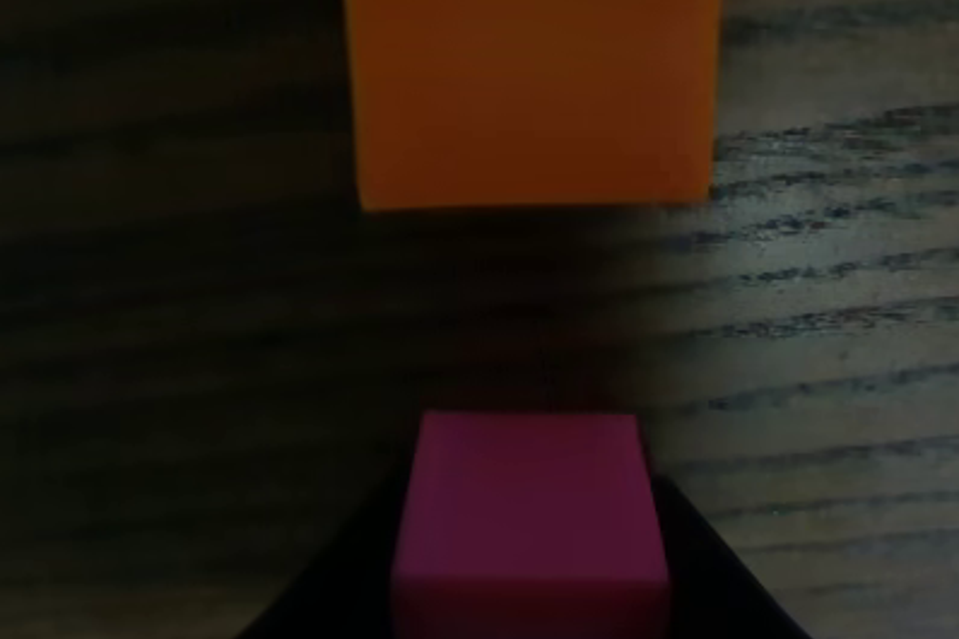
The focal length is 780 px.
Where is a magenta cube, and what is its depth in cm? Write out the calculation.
Location: (531, 570)
Endpoints: (401, 538), (659, 538)
Size in pixels = 659 − 401 = 258 px
True size ≈ 2.5 cm
Distance from the camera = focal length × true size / size in pixels = 780 × 2.5 / 258 = 7.6 cm
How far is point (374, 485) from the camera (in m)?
0.10
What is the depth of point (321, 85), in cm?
8.1
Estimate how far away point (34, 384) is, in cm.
9.2
